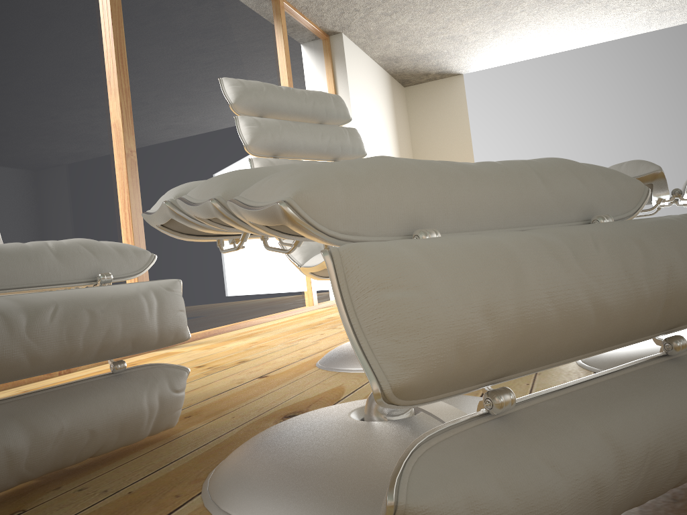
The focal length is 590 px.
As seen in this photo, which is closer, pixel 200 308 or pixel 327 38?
pixel 200 308

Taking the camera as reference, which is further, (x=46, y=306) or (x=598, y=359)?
(x=598, y=359)

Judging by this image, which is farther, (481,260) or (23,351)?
(23,351)

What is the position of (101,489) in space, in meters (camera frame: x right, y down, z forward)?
(-0.36, 0.37, 0.88)

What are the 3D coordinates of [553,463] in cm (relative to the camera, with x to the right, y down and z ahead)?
(17, 18, 48)

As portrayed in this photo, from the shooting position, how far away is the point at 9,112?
2249 mm

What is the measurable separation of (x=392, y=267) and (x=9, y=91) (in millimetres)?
2315

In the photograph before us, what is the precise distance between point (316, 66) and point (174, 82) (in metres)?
2.19

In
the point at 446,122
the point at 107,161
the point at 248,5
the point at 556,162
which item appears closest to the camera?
the point at 556,162

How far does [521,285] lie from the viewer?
0.47m

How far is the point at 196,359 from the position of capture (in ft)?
7.58

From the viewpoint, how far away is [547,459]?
478 mm

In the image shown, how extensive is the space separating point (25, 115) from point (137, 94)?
705 millimetres

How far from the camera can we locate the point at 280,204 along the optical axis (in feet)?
1.65

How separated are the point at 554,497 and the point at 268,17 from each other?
4.45 metres

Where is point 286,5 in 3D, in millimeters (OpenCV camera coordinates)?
(-451, -1866, 4727)

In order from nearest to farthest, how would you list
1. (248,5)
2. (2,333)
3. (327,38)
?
(2,333) < (248,5) < (327,38)

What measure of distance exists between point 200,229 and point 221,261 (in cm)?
269

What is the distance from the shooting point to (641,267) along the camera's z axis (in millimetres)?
568

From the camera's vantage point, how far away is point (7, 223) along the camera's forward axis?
2.18m

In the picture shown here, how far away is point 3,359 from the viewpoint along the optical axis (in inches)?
32.5

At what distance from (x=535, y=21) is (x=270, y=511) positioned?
596 centimetres

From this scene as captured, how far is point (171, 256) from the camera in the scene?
3.03 meters
